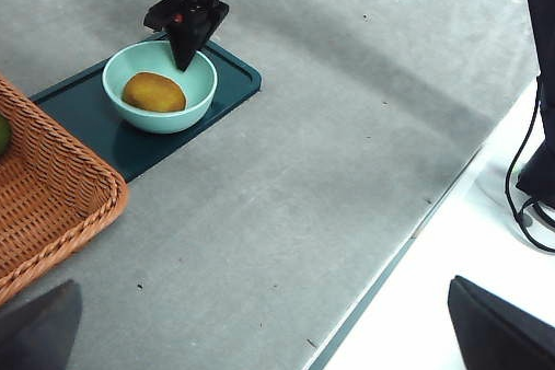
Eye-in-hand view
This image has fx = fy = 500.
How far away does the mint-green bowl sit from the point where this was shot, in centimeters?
About 58cm from the camera.
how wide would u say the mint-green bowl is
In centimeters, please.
About 12cm across.
